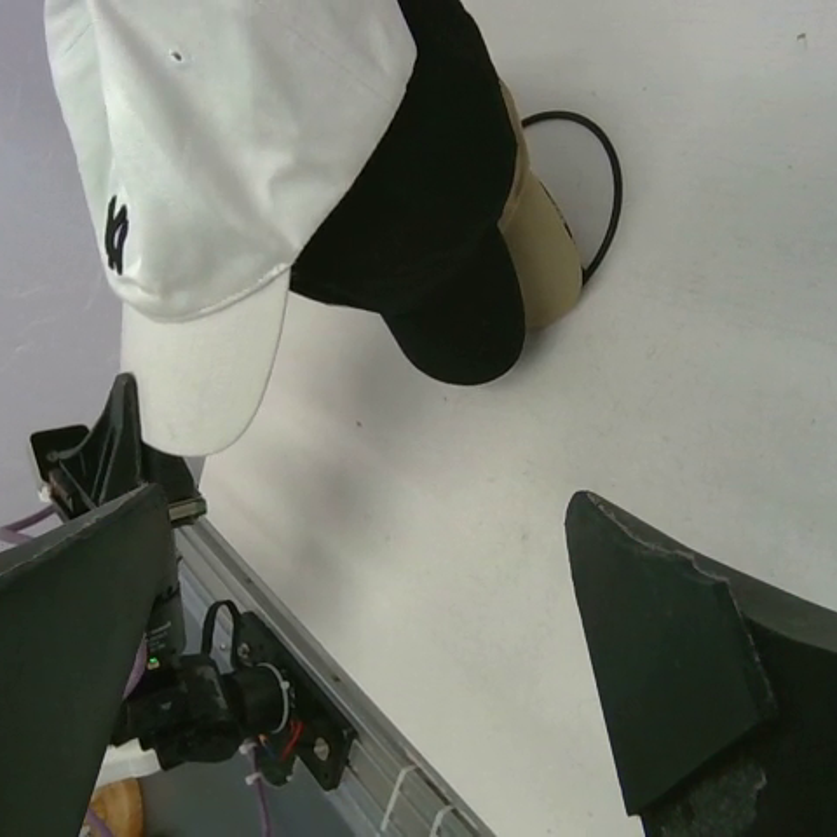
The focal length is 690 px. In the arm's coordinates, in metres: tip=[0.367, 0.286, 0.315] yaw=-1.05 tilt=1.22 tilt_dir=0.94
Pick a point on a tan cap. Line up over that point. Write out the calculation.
Tan cap: pixel (548, 262)
Where the gripper would land: (813, 518)
Gap right in the image: about -0.108 m
Gap up in the image: about 0.147 m
Image right, in the arm's axes = (cos(yaw), sin(yaw)) = (cos(-1.05), sin(-1.05)) = (0.498, -0.867)
Image up, in the arm's axes = (-sin(yaw), cos(yaw)) = (0.867, 0.498)
Move = gap right * image right + gap up * image up = -0.108 * (0.498, -0.867) + 0.147 * (0.867, 0.498) = (0.074, 0.167) m
New position = tip + move = (0.367, 0.286) + (0.074, 0.167) = (0.441, 0.453) m
Length of the move = sqrt(0.074^2 + 0.167^2) = 0.183 m
Lined up before moving (within 0.02 m)? 0.183 >= 0.02, so no
